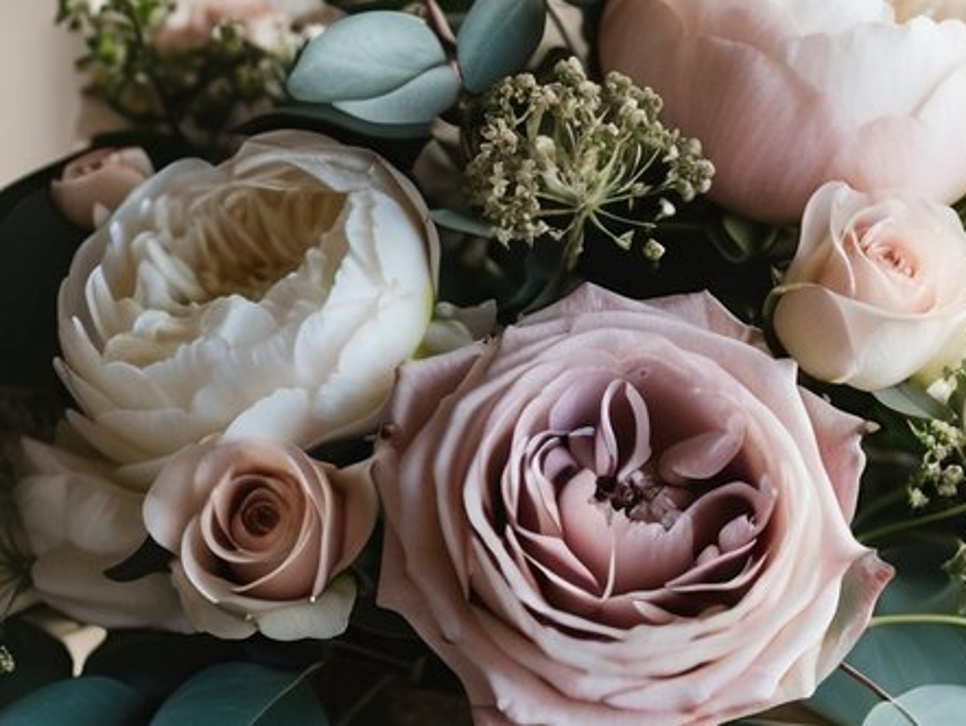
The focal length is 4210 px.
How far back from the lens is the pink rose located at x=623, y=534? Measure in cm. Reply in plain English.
From the viewpoint of this photo, the pink rose located at x=623, y=534 is 78.1 cm away.
